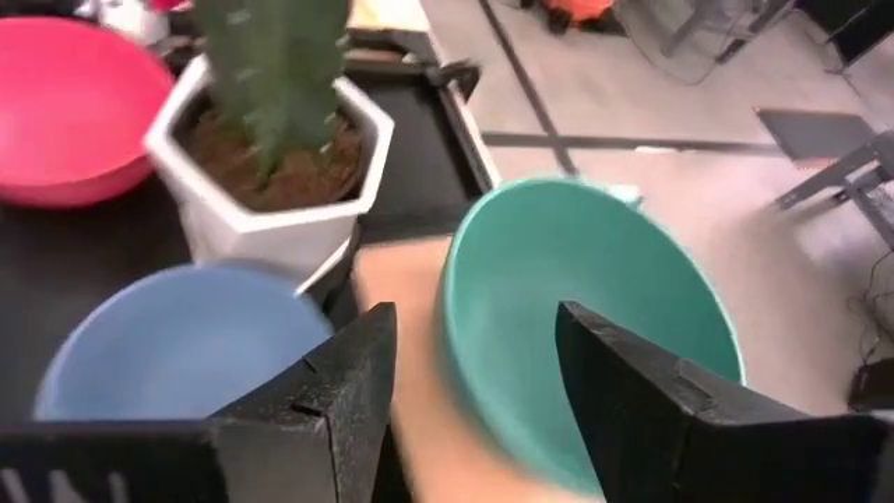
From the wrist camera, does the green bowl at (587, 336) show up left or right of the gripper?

For the green bowl at (587, 336), it's right.

